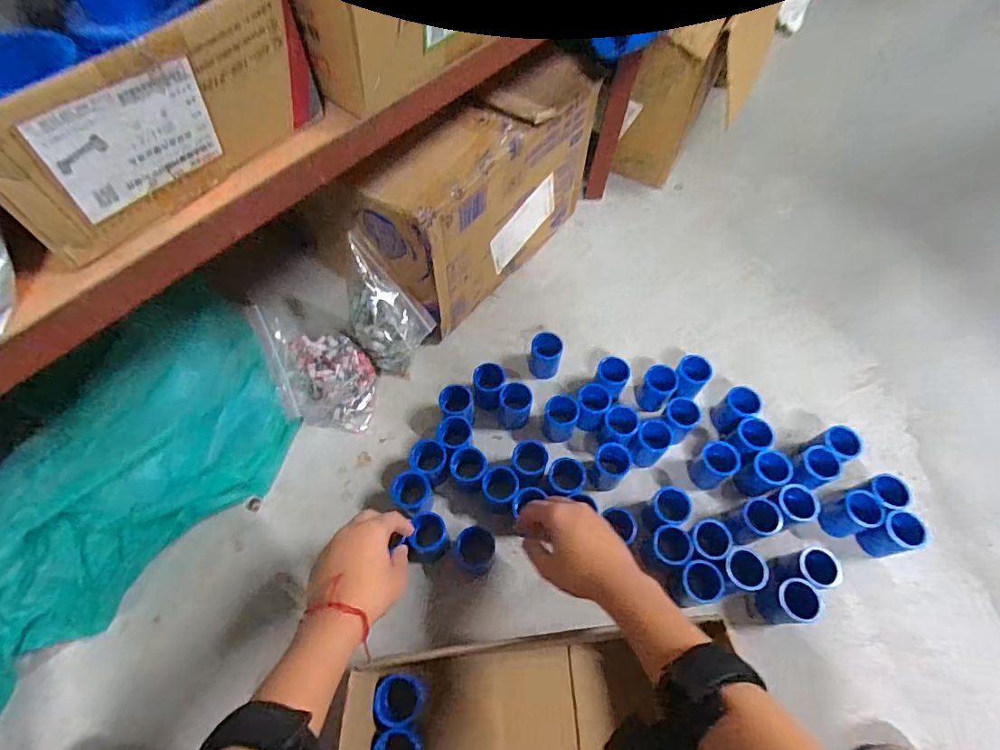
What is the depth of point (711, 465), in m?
0.555
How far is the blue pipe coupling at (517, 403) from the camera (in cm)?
60.0
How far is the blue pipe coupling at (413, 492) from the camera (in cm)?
55.7
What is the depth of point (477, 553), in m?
0.513
